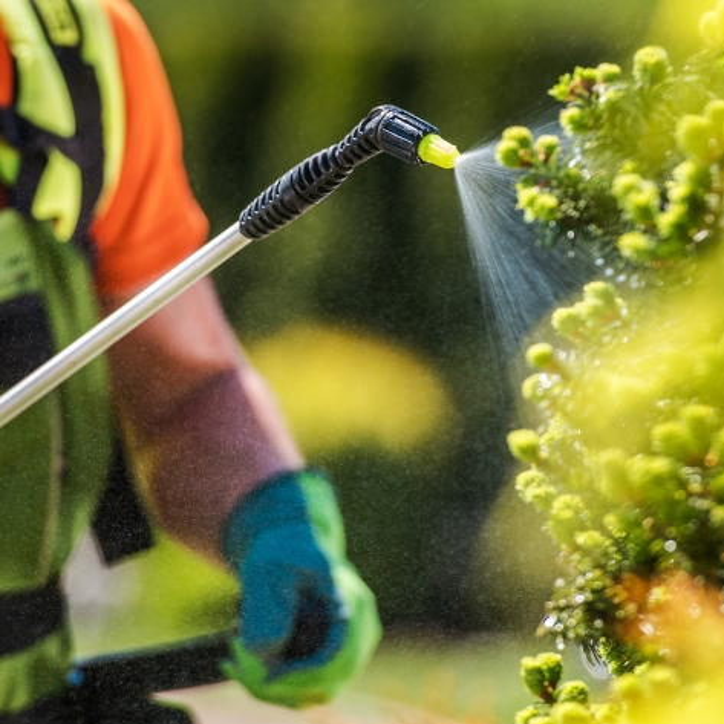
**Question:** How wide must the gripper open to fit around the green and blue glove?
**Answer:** 3.5 in

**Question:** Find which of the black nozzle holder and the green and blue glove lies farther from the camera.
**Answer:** The green and blue glove

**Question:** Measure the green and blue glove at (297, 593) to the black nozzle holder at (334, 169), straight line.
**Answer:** 15.2 in

